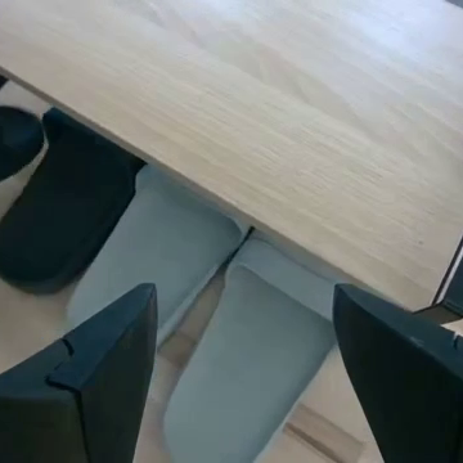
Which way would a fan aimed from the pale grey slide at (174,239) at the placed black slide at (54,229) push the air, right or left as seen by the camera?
Left
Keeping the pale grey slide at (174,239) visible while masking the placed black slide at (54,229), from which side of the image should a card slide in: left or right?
Left
